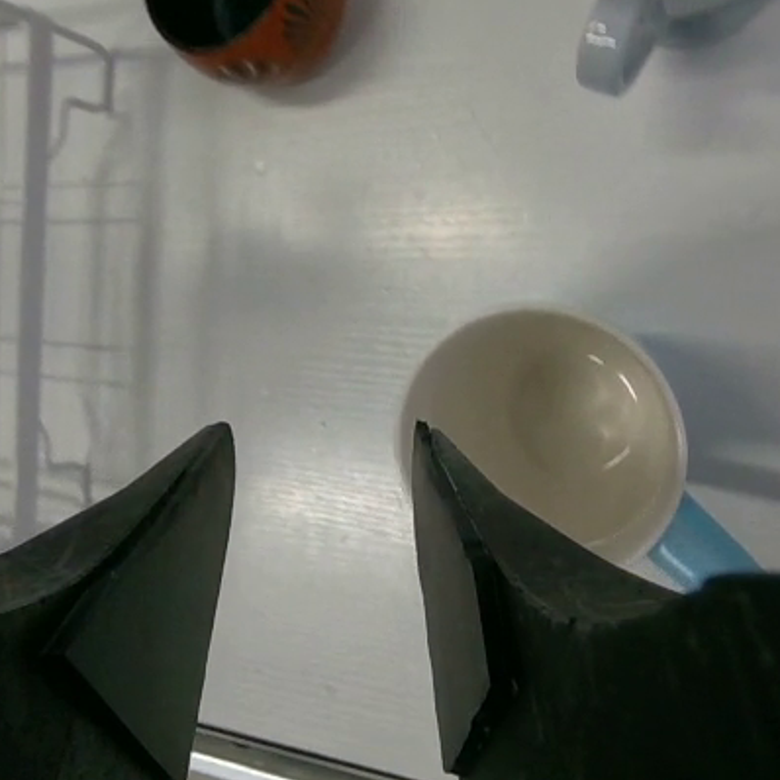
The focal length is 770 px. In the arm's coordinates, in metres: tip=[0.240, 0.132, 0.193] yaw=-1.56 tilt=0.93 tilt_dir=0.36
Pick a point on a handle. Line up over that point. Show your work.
Handle: pixel (626, 22)
Where the gripper would land: (487, 396)
Error right in the picture ≈ 0.046 m
Error up in the picture ≈ 0.113 m
Picture right, in the arm's axes = (cos(yaw), sin(yaw)) = (cos(-1.56), sin(-1.56)) = (0.011, -1.000)
Picture up, in the arm's axes = (-sin(yaw), cos(yaw)) = (1.000, 0.011)
Move = error right × picture right + error up × picture up = 0.046 × (0.011, -1.000) + 0.113 × (1.000, 0.011) = (0.114, -0.045) m
New position = tip + move = (0.240, 0.132) + (0.114, -0.045) = (0.354, 0.087) m
Distance to move = √(0.114² + (-0.045)²) = 0.123 m
Lined up already (within 0.02 m)? 0.123 ≥ 0.02, so no
